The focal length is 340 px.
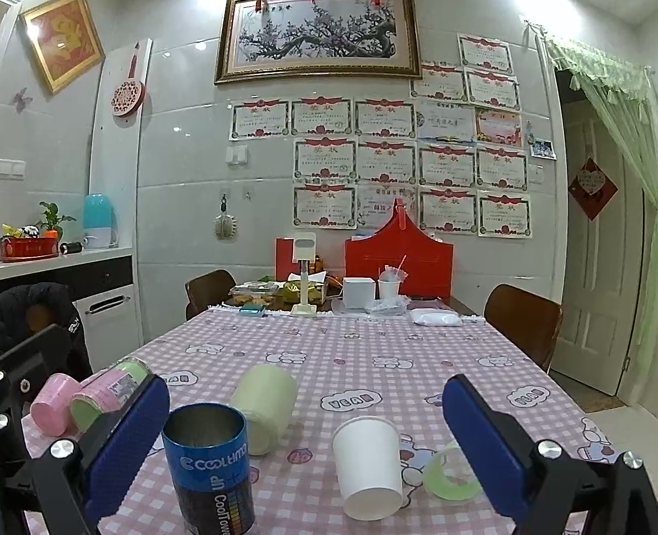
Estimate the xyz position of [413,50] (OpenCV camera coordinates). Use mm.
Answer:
(408, -1000, 1328)

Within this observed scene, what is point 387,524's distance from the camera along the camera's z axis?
0.795 feet

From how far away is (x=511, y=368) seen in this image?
58.3cm

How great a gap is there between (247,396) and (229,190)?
1.296m

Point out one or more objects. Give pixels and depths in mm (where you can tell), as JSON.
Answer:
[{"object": "blue tin", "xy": [210, 471], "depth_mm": 196}, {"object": "pink cup", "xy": [54, 405], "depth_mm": 292}, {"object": "white paper cup", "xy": [370, 469], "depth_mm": 257}, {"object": "green tape ring", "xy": [451, 474]}, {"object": "pale green cup", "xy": [267, 405], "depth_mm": 350}, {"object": "pink checked tablecloth", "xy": [362, 363], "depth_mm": 634}]

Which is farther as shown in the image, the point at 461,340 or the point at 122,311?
the point at 122,311

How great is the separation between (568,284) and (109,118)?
10.289 ft

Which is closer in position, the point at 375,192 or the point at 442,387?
the point at 442,387

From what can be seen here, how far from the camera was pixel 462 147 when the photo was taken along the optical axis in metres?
1.380

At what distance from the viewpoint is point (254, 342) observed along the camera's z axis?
72.4 centimetres

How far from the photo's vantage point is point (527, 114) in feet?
4.347

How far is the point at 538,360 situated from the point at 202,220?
1452 mm

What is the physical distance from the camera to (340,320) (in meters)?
0.926

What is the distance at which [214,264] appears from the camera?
1.543 m

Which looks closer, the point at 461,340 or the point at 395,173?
the point at 461,340

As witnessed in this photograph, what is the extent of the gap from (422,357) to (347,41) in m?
1.416

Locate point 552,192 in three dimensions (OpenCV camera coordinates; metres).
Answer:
(1.071, -0.364, 1.359)

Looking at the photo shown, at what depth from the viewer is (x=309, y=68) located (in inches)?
54.49
